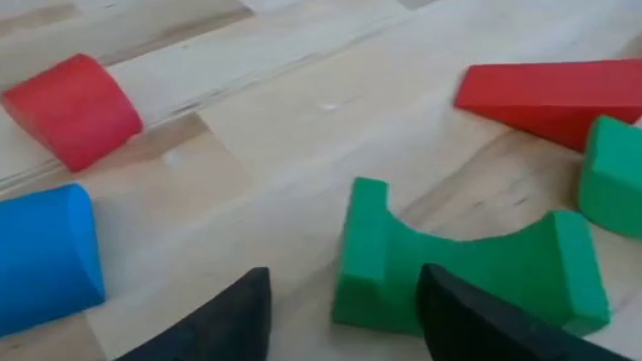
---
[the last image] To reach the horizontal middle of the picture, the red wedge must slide left.
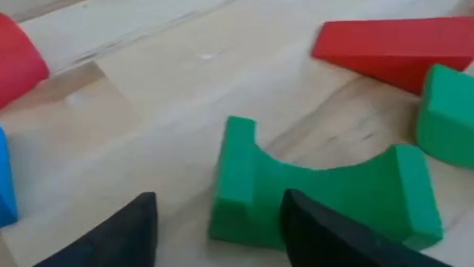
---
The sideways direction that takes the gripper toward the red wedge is right.
